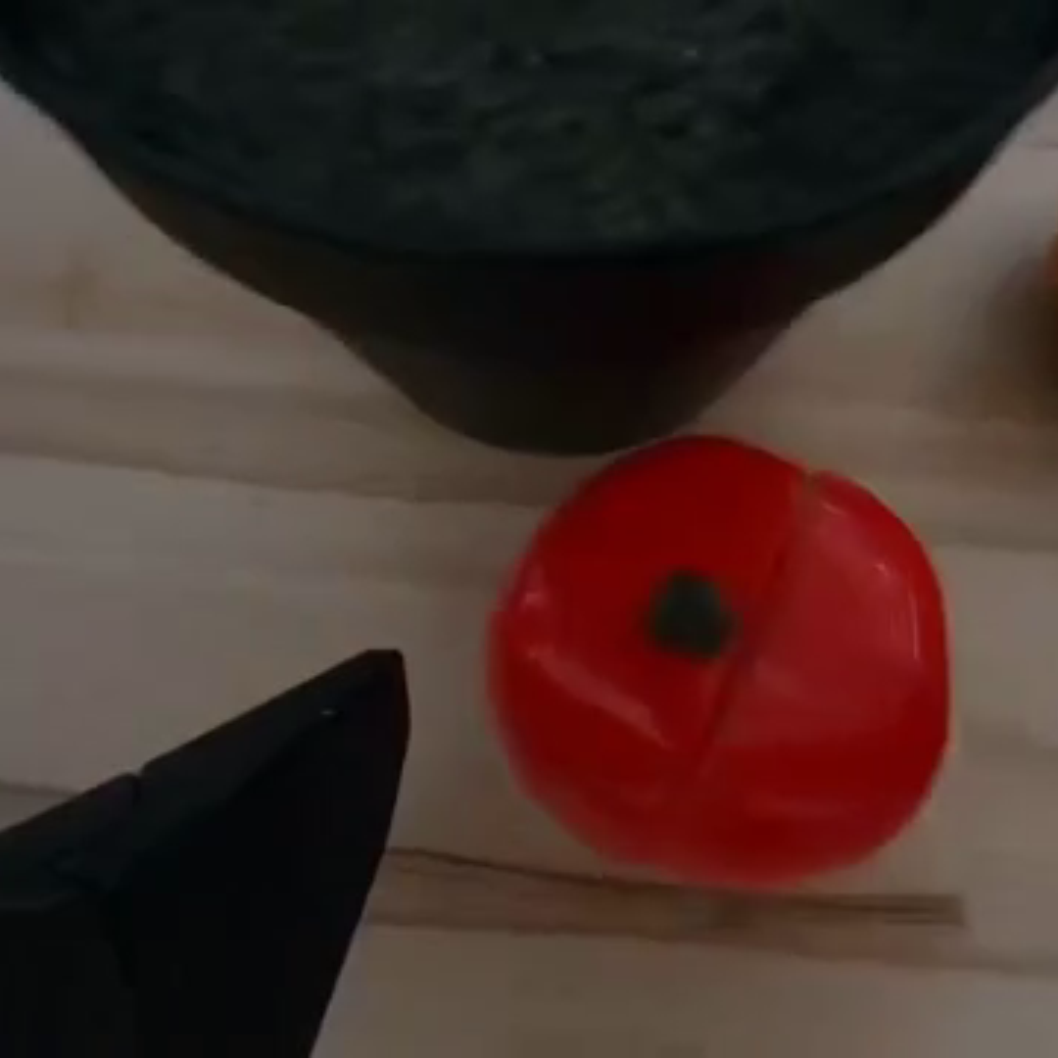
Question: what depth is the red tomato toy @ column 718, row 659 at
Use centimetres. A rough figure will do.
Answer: ~11 cm

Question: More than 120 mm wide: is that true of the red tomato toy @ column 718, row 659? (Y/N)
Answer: N

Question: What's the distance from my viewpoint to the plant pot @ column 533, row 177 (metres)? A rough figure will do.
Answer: ~0.09 m

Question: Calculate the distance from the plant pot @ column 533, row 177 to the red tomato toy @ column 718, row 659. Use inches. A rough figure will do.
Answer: ~2 in

